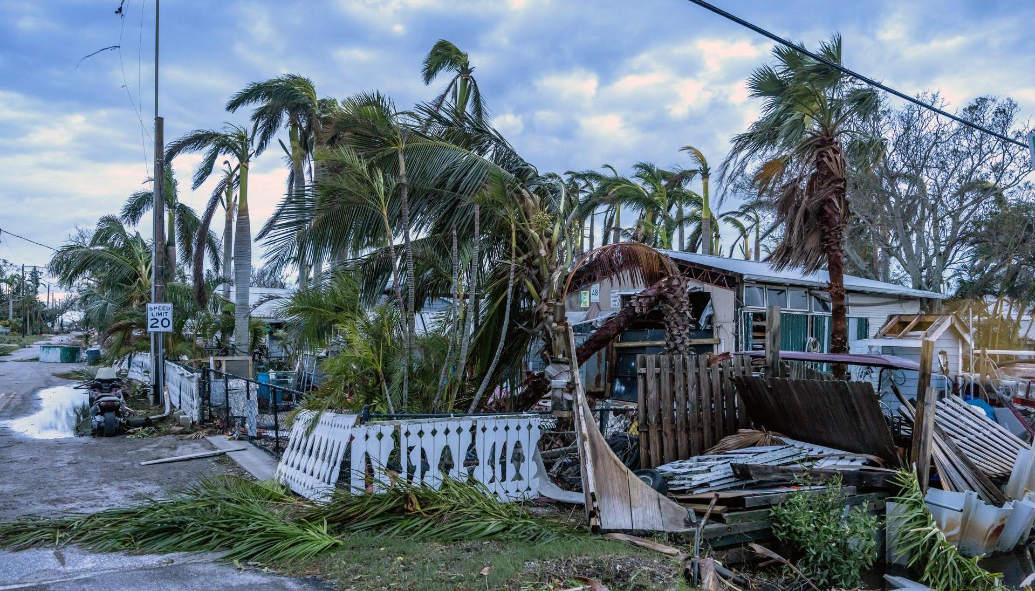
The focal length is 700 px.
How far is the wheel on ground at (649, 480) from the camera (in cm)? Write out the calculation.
Edges: (633, 471), (666, 493)
Actual span ≈ 39.0 cm
Span in pixels = sqrt((666 - 633)^2 + (493 - 471)^2) = 40 px
Distance from the camera = focal length * actual span / span in pixels = 700 * 39.0 / 40 = 682.5 cm
